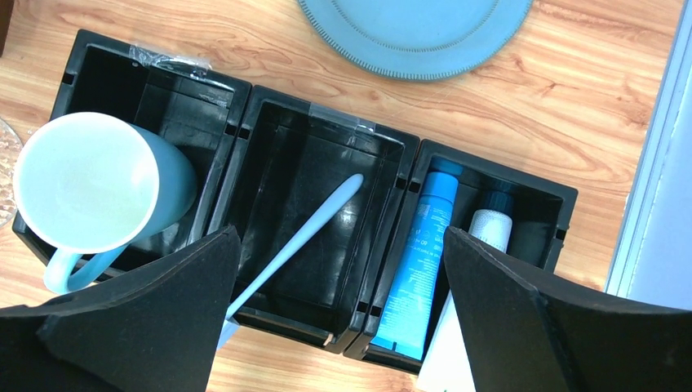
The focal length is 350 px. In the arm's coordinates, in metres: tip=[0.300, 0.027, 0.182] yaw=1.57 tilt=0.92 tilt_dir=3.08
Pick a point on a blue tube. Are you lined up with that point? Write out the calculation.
Blue tube: pixel (421, 261)
Going straight down, the gripper lands at: (324, 222)
Gap right in the image ≈ 0.033 m
Gap up in the image ≈ -0.008 m
Image right, in the arm's axes = (cos(yaw), sin(yaw)) = (cos(1.57), sin(1.57)) = (0.001, 1.000)
Image up, in the arm's axes = (-sin(yaw), cos(yaw)) = (-1.000, 0.001)
Move = gap right × image right + gap up × image up = 0.033 × (0.001, 1.000) + (-0.008) × (-1.000, 0.001) = (0.008, 0.033) m
New position = tip + move = (0.300, 0.027) + (0.008, 0.033) = (0.308, 0.060) m
Length of the move = √(0.008² + 0.033²) = 0.034 m
Lined up (within 0.02 m)? 0.034 ≥ 0.02, so no
